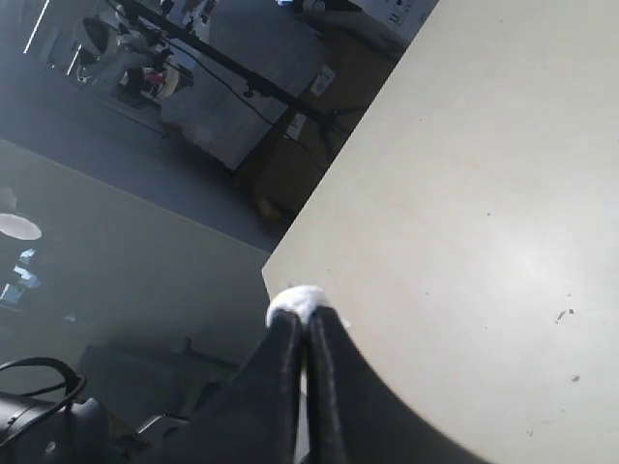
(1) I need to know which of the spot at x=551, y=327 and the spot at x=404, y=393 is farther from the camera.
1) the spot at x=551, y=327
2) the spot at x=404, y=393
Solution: 2)
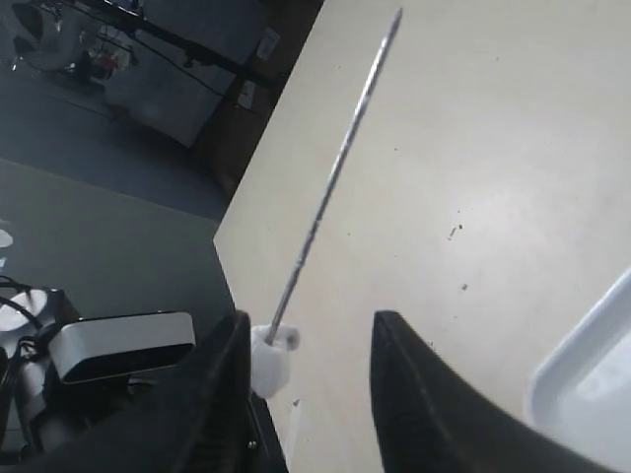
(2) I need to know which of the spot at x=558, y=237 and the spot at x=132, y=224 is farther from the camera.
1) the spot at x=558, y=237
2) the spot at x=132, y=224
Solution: 2)
